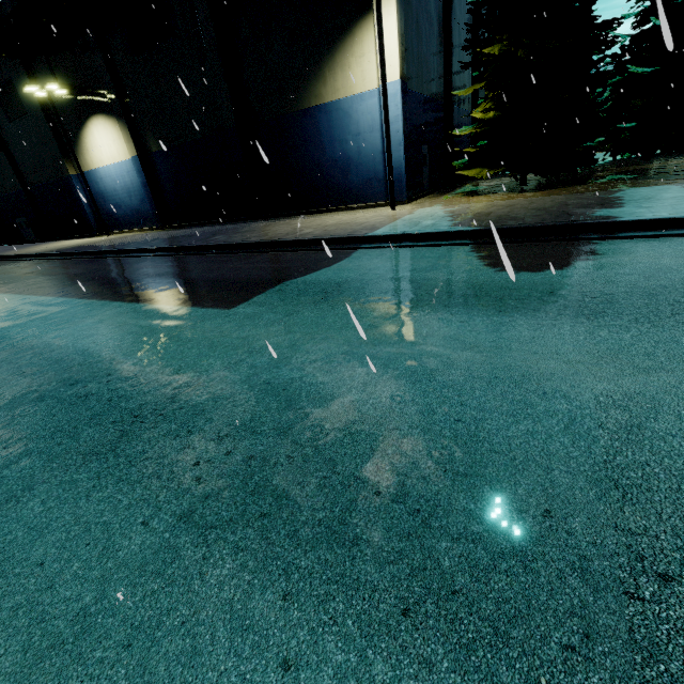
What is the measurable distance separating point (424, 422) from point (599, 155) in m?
42.2

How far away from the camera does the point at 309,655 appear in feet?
4.97

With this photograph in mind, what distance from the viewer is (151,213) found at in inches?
1062

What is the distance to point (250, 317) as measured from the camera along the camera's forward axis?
5637mm

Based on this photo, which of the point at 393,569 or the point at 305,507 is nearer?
the point at 393,569

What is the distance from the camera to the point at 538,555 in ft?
5.75

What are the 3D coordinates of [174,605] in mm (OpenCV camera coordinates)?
(-874, 1376, 1786)

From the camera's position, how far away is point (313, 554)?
192 cm

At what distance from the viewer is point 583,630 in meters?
1.46

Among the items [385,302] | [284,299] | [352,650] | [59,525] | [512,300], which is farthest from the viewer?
[284,299]

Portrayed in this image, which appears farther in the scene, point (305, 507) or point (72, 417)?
point (72, 417)

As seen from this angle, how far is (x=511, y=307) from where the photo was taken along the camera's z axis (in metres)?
4.54

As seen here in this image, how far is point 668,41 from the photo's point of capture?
162 cm

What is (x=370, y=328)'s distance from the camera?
4570mm

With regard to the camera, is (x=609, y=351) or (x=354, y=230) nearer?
(x=609, y=351)

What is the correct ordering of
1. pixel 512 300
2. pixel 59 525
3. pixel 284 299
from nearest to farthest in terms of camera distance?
pixel 59 525 → pixel 512 300 → pixel 284 299

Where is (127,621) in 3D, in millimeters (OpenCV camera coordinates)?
(-1096, 1429, 1749)

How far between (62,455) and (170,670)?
7.68 feet

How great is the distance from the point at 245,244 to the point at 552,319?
10.2 m

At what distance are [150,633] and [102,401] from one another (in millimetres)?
2879

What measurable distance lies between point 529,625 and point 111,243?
79.6ft

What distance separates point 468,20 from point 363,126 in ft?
63.3

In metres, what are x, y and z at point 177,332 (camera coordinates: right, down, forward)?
(-2.63, -0.15, 5.49)
